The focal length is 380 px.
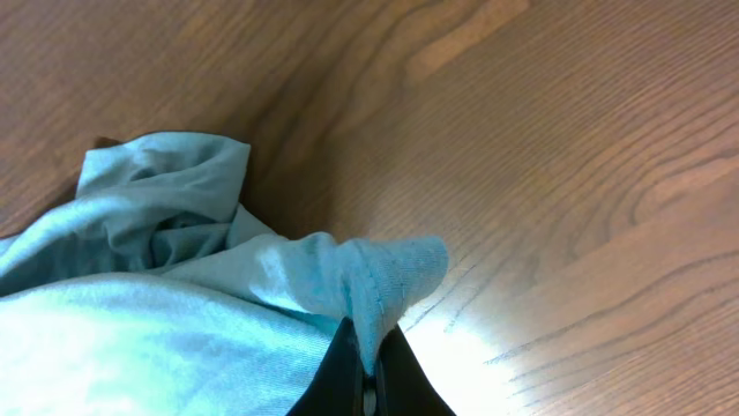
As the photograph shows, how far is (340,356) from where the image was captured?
2.77 inches

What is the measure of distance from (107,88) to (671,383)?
49.5 cm

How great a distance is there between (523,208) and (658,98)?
122mm

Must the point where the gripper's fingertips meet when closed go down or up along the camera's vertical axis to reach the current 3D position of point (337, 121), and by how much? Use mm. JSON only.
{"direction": "up", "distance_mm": 96}

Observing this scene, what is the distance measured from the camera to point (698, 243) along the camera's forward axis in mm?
283

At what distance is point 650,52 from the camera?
0.860 ft

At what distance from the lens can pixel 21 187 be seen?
283mm

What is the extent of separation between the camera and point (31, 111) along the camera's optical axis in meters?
0.273

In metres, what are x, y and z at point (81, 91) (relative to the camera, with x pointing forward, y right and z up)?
(0.271, -0.208, 0.084)

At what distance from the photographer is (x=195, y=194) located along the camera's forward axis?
26.2 cm

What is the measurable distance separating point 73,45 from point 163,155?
10.0 cm

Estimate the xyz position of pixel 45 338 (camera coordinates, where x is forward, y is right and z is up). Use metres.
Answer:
(0.261, -0.225, -0.093)

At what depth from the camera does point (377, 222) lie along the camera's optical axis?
11.18 inches

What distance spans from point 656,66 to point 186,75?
336 millimetres

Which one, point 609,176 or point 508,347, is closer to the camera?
point 609,176

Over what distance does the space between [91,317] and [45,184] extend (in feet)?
0.388

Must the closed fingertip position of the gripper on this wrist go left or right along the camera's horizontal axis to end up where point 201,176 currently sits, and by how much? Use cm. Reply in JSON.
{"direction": "left", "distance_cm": 11.6}

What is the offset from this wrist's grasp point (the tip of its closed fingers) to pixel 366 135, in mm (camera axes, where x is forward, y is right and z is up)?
(179, 1, 86)

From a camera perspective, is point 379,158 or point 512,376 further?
point 512,376

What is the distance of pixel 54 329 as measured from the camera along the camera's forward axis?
256mm

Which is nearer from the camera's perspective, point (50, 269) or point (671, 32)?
point (671, 32)

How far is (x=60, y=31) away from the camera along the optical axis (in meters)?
0.264

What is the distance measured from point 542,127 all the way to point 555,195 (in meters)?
0.052

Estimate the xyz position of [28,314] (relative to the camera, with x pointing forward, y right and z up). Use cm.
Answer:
(25.8, -23.5, -7.5)

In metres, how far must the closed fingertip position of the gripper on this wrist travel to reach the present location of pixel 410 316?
0.211
